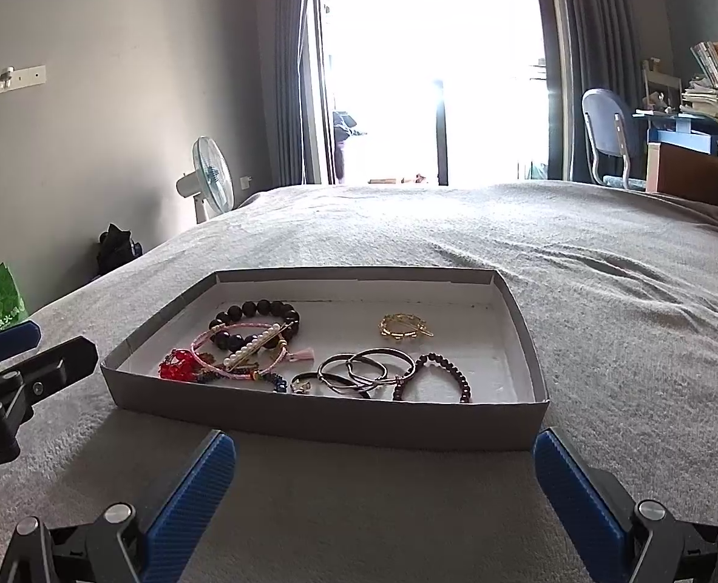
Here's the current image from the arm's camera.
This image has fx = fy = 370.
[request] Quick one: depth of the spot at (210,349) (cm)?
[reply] ~30.4 centimeters
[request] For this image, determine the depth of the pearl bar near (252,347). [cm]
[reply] ~27.7 centimeters
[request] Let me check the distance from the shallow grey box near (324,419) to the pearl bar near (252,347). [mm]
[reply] ~112 millimeters
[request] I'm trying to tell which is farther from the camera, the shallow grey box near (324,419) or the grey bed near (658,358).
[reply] the grey bed
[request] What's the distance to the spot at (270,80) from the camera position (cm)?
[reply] ~230.6 centimeters
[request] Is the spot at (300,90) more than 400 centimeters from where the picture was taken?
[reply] nope
